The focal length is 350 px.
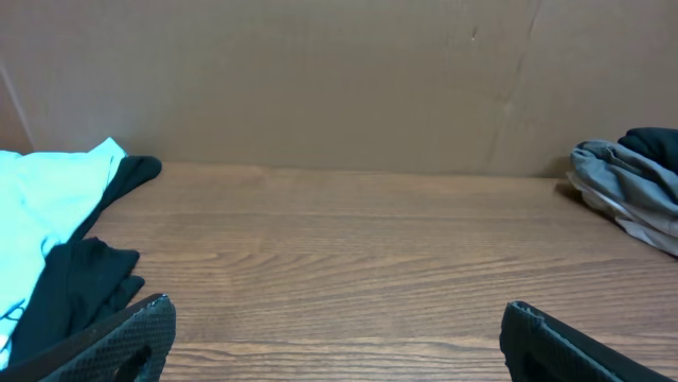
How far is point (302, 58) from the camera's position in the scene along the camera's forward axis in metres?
0.535

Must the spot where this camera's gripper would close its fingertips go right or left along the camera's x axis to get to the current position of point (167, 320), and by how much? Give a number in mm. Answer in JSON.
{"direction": "left", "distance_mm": 45}

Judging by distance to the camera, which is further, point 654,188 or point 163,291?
point 654,188

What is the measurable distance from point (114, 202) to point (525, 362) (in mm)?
524

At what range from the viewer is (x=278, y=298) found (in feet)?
1.123

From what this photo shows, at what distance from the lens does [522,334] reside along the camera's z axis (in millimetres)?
85

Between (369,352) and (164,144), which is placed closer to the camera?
(369,352)

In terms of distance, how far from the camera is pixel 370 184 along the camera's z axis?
0.595 m

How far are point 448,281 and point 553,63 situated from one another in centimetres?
45.1

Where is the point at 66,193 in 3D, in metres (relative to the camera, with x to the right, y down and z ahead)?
(-0.340, 0.002, 0.423)

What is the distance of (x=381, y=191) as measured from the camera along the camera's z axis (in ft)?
1.884

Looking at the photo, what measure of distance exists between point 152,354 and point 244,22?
514 mm

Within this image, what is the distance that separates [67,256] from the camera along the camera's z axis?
323 millimetres

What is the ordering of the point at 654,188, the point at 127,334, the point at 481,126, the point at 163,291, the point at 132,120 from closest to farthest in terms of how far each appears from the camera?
the point at 127,334, the point at 163,291, the point at 654,188, the point at 132,120, the point at 481,126

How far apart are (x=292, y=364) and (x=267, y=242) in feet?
0.561

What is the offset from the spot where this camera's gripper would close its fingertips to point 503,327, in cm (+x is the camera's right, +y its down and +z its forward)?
(4.7, 0.4, 0.1)

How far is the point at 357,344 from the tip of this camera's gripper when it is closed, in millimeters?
231

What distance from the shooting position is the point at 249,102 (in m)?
0.563

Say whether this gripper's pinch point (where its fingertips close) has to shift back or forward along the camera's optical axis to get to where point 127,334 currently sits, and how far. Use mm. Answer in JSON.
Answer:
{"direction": "back", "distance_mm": 21}

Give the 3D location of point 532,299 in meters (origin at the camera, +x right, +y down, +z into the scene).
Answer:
(0.210, 0.117, 0.373)

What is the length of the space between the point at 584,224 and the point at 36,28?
2.818 ft

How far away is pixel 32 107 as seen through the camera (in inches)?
21.09

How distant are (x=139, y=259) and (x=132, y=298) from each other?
6.1 centimetres

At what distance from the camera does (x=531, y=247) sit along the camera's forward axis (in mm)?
464

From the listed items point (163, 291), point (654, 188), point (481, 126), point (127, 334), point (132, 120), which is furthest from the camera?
point (481, 126)

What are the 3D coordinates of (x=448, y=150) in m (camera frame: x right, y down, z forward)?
(0.204, -0.078, 0.645)

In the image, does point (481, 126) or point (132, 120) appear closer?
point (132, 120)
